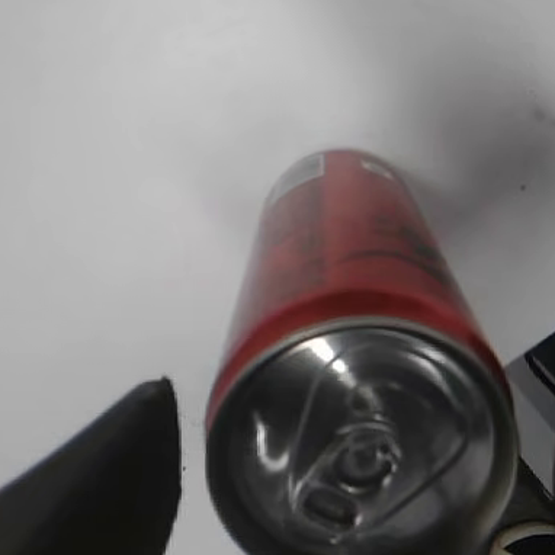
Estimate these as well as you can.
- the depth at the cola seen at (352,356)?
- about 5 in
